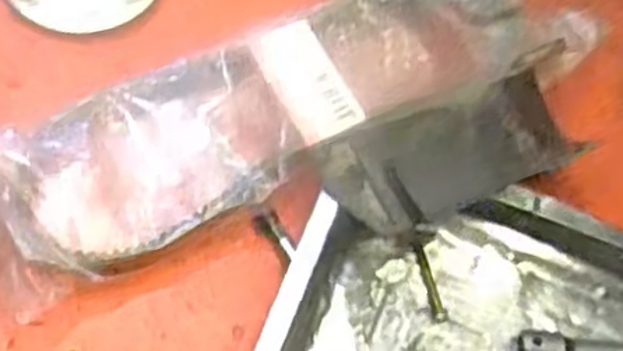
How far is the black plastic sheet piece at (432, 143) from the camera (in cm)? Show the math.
Edges: (328, 195), (547, 105)
Physical size ≈ 13.8 cm
Apparent size = sqrt((547 - 328)^2 + (195 - 105)^2) = 237 px
Focal length ≈ 860 px
Depth = focal length * physical size / apparent size = 860 * 13.8 / 237 = 50.1 cm
